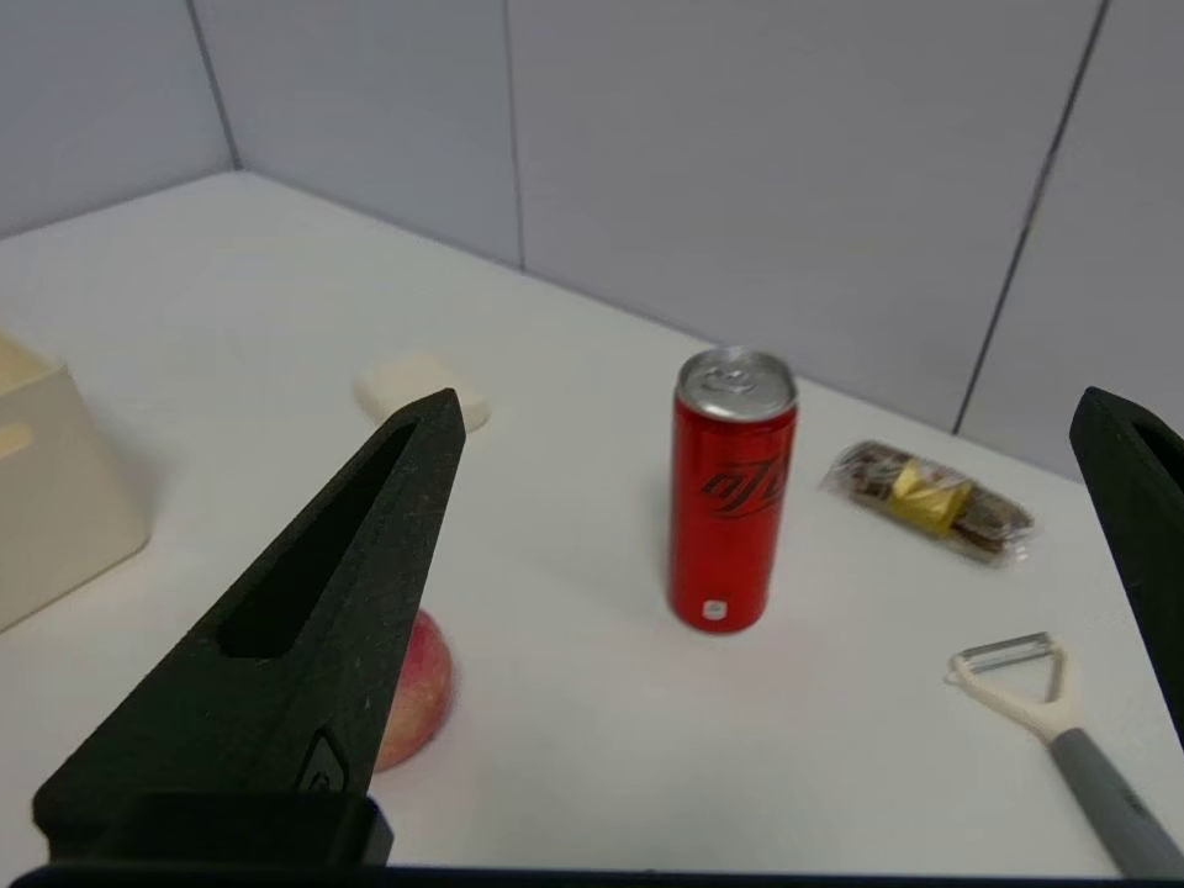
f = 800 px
need width of the can at x=733, y=519
Answer in inches.
Something like 2.1 inches.
Which has the lower depth value, the can at x=733, y=519 or the wrapped snack at x=930, y=500?
I'd say the can.
